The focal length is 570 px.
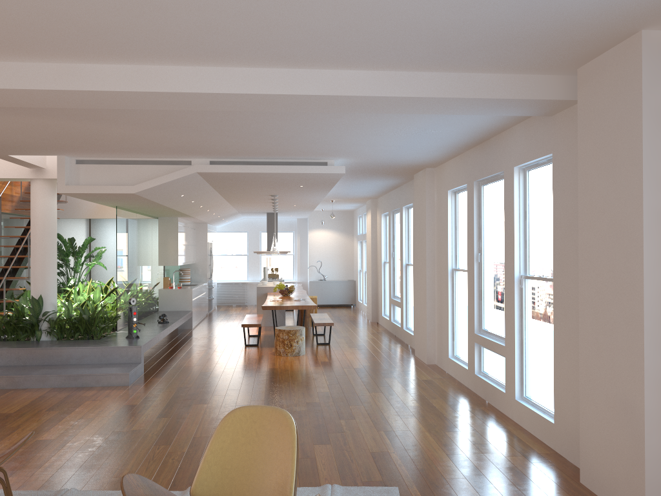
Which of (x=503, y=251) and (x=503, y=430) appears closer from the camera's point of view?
(x=503, y=430)

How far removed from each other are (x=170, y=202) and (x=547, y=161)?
5.65 metres

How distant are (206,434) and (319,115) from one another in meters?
2.88

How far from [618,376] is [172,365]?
5973 millimetres

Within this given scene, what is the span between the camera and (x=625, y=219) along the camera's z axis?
3357 mm

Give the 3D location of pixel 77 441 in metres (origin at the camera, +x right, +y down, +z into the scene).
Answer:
(-2.10, 1.61, 4.75)

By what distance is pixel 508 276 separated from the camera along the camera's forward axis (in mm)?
5385

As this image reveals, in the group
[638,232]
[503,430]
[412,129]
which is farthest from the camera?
[412,129]

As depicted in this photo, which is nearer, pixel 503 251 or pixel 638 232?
pixel 638 232

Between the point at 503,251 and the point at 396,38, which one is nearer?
the point at 396,38

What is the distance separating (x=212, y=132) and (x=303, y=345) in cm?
417

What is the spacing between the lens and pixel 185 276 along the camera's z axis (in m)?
13.3

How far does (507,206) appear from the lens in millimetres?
5394

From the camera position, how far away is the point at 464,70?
391 cm

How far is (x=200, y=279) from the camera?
14096mm

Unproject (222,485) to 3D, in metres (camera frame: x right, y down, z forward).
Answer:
(-0.55, 1.20, 2.90)

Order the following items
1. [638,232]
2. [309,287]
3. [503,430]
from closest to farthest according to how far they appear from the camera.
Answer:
[638,232] → [503,430] → [309,287]

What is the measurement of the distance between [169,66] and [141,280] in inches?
275

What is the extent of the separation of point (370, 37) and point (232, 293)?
1391 centimetres

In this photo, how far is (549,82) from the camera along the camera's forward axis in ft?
13.2

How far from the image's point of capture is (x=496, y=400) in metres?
5.70

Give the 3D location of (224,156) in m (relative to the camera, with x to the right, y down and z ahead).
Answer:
(-1.27, -1.09, 6.86)

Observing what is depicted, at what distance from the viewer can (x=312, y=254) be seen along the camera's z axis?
1640 cm
